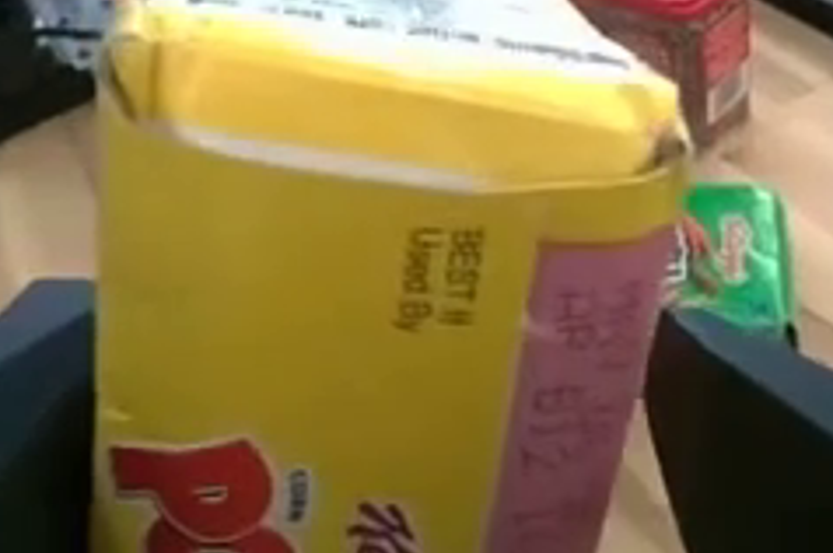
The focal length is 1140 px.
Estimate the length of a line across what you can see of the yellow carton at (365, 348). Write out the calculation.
Real size ~ 3.5 cm
Endpoints: (98, 340), (641, 358)
Size in the image = sqrt((641 - 98)**2 + (358 - 340)**2) = 543 px
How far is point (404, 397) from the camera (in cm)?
7.1
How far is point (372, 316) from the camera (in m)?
0.07
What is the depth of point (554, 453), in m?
0.07
